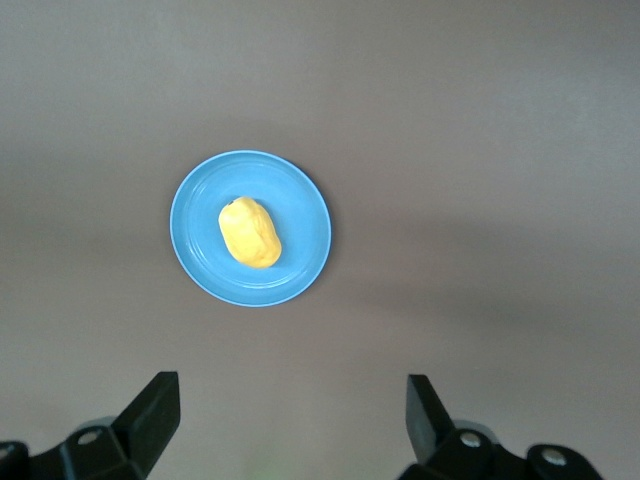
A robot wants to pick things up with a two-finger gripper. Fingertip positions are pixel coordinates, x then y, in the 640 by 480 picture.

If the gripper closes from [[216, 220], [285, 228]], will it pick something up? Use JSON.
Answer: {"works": true}

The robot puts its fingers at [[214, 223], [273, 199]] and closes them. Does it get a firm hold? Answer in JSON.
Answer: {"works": true}

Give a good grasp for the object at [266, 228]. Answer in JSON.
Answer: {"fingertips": [[218, 235], [287, 226]]}

